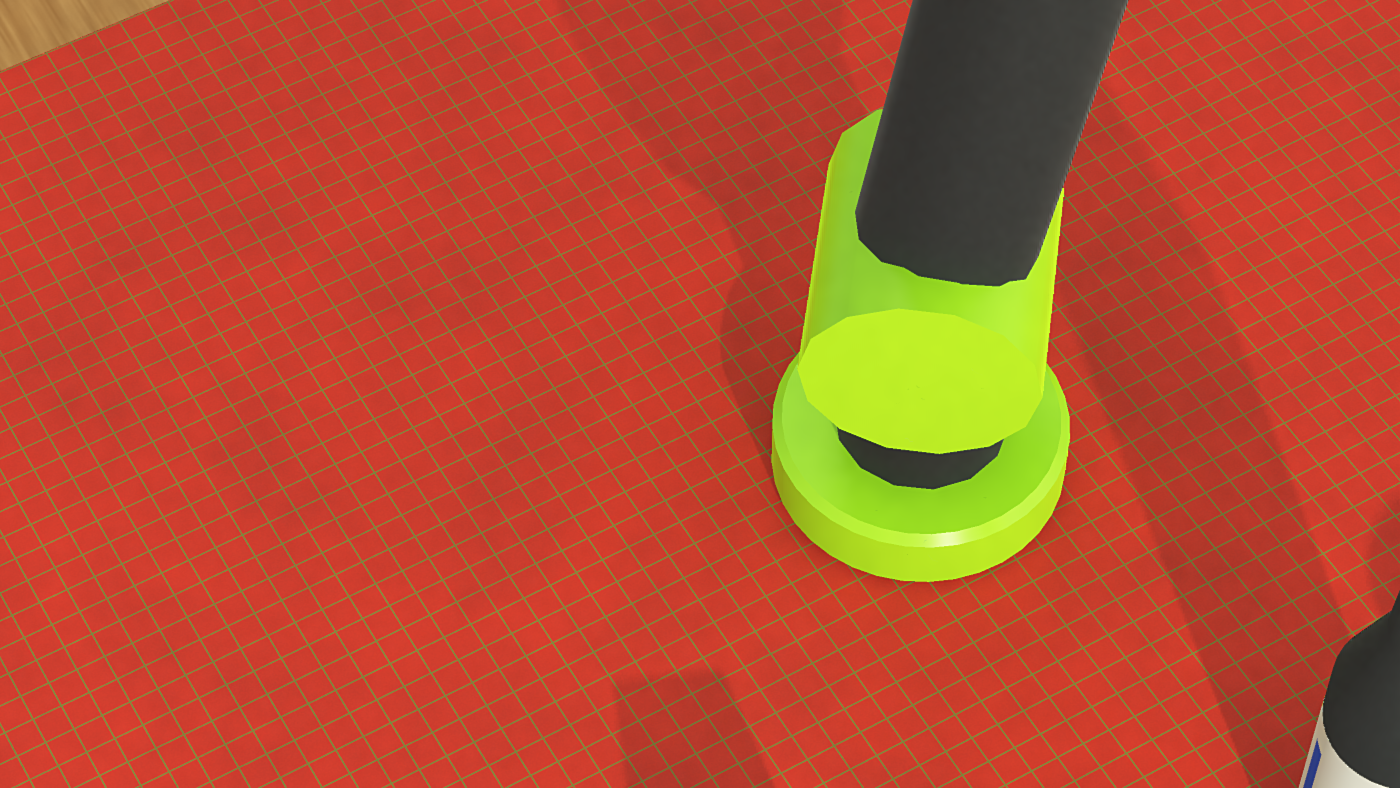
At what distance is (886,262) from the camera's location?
134.4 cm

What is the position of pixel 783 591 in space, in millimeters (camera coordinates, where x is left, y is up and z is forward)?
(-36, -84, 1467)

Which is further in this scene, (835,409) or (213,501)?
(213,501)

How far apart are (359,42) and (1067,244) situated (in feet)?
1.155

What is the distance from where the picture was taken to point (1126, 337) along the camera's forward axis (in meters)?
1.543

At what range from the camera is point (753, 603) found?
1463 mm

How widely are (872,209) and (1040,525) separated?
20.3 centimetres

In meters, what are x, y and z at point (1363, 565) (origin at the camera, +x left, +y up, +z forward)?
(-0.283, -0.073, 1.473)

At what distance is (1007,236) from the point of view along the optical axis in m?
1.315

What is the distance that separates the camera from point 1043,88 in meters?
1.239

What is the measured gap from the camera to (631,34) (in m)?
1.647

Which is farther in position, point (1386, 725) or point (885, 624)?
point (885, 624)

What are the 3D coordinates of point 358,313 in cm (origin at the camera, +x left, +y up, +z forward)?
(15.4, 3.6, 155.3)

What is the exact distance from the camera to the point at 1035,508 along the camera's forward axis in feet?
4.777

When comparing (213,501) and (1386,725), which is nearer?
(1386,725)

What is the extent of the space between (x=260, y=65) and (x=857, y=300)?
419 mm

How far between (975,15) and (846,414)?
0.748 feet

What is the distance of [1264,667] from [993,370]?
0.196 metres

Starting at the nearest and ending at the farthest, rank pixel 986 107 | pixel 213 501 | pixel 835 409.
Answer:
pixel 986 107 → pixel 835 409 → pixel 213 501

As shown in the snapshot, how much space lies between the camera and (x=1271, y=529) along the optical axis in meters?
1.484

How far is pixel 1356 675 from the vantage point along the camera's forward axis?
1263 millimetres

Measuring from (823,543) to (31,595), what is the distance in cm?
33.8

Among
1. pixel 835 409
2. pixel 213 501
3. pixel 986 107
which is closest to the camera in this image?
pixel 986 107
